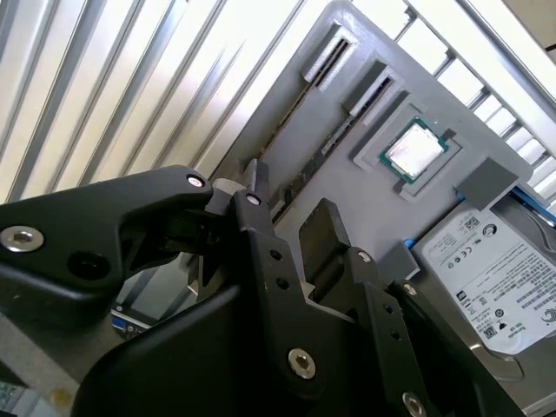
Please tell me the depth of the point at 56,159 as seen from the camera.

The point at 56,159 sits about 10 in away.

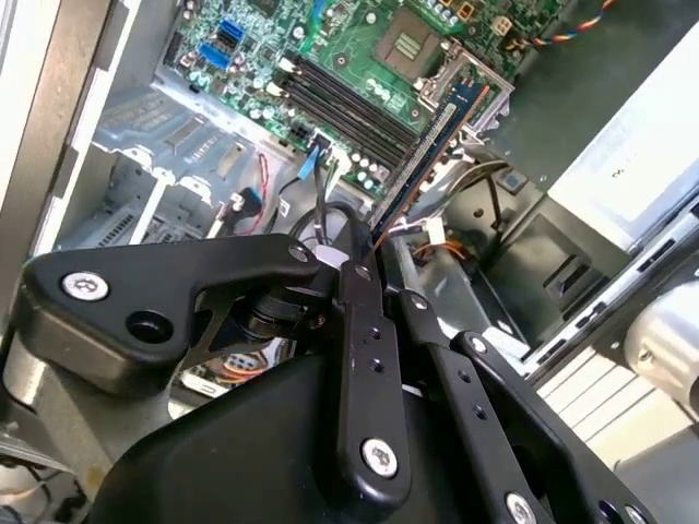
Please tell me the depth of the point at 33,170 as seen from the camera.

The point at 33,170 sits about 9 in away.

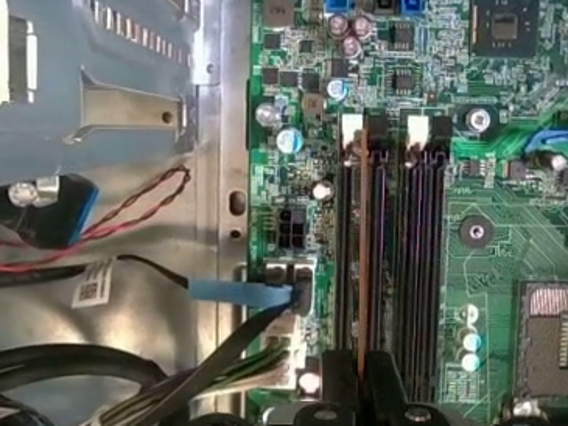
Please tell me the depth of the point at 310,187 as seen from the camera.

The point at 310,187 sits about 8 in away.

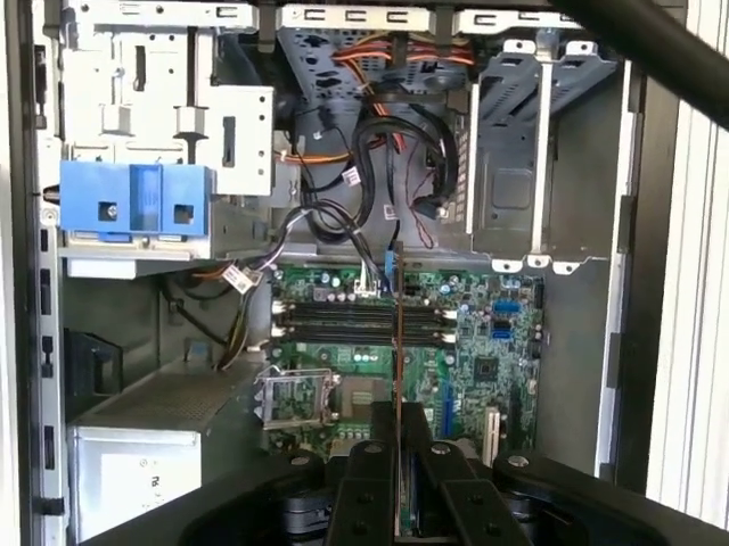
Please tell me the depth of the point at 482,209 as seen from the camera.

The point at 482,209 sits about 16 in away.

